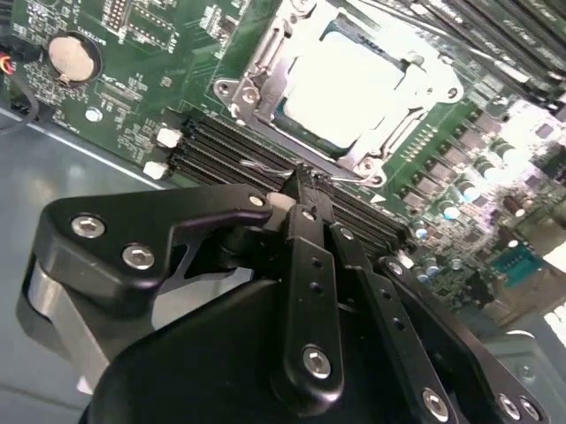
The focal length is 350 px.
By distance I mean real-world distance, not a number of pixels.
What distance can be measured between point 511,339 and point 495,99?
0.432ft

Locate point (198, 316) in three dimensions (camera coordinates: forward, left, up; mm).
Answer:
(69, 16, -21)

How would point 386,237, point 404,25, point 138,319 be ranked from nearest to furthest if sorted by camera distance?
point 138,319
point 404,25
point 386,237

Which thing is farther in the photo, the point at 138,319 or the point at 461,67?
the point at 461,67

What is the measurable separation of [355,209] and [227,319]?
0.143m

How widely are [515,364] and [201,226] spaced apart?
0.184 meters

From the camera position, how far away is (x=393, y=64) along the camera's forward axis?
15.5 cm

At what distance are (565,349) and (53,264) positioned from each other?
0.754 ft

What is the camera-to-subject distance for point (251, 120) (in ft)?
0.571

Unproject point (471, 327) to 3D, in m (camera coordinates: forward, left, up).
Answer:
(0.224, -0.123, -0.076)

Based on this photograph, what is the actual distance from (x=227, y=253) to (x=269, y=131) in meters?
0.088

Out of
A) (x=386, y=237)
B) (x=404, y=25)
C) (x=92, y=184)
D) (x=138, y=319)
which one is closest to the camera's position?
(x=138, y=319)

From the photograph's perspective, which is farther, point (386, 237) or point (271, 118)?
point (386, 237)

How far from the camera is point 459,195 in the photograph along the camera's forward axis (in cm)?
19.6

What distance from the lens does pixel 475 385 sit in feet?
0.269

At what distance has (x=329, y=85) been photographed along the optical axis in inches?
6.23

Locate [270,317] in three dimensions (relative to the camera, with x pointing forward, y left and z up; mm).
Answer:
(76, 2, -23)

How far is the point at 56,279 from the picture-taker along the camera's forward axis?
68 millimetres

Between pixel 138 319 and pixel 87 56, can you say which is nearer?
pixel 138 319

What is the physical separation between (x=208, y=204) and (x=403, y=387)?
0.063m

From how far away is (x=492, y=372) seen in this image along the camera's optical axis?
0.281 feet

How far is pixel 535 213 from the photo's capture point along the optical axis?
0.652 ft

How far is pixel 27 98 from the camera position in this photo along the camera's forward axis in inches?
6.75
